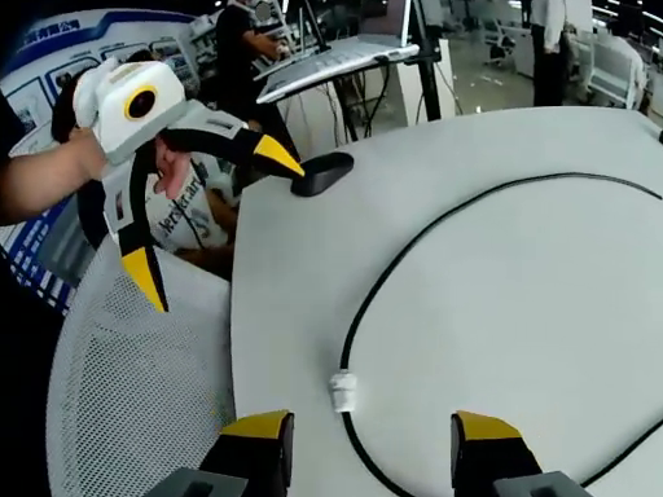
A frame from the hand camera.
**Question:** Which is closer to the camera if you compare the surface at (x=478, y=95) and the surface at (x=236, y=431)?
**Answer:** The surface at (x=236, y=431).

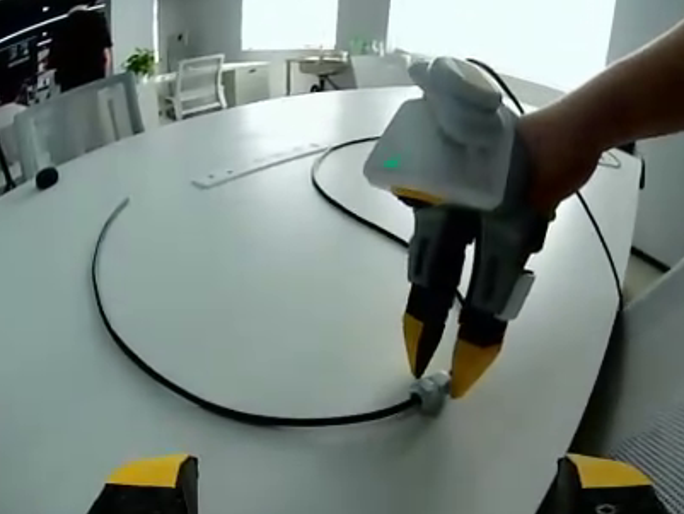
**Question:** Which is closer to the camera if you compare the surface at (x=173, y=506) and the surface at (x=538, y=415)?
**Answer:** The surface at (x=173, y=506).

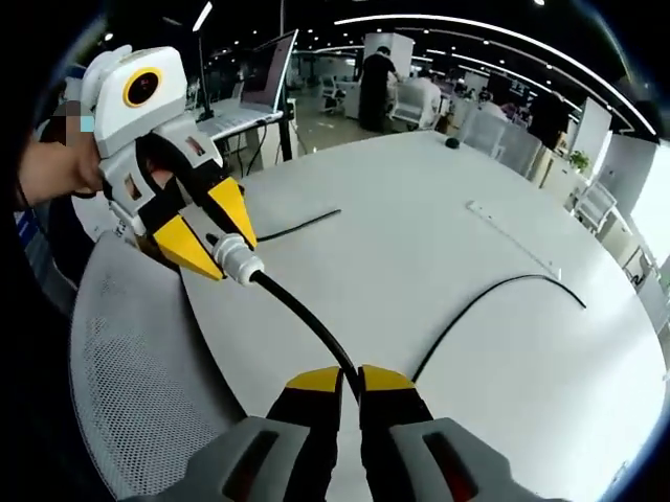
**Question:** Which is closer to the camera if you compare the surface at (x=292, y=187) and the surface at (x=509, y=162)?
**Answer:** The surface at (x=292, y=187).

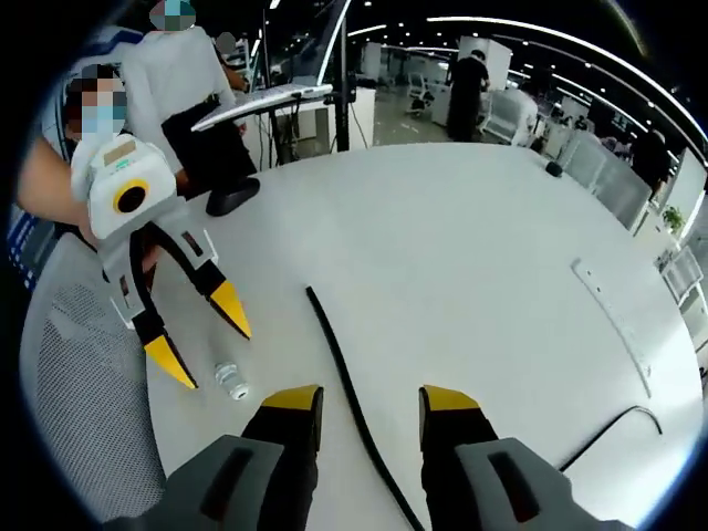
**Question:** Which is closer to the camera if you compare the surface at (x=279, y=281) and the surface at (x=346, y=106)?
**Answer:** The surface at (x=279, y=281).

